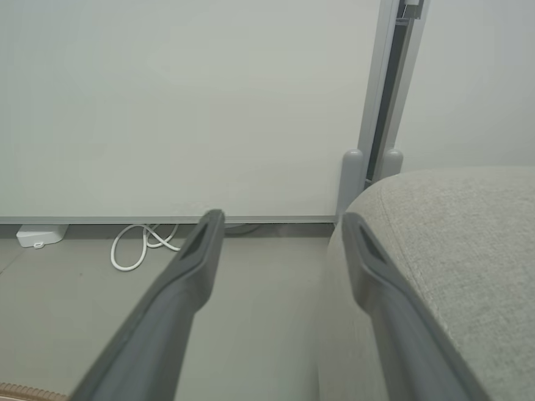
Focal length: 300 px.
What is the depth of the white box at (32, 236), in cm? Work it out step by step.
Actual size ≈ 10.1 cm
Edges: (16, 236), (63, 236)
Size in the image = 63 - 16 = 47 px
Depth = focal length · actual size / size in the image = 300 · 10.1 / 47 = 64.5 cm
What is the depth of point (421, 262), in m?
0.199
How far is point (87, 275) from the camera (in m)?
0.616
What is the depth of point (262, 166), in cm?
59.9
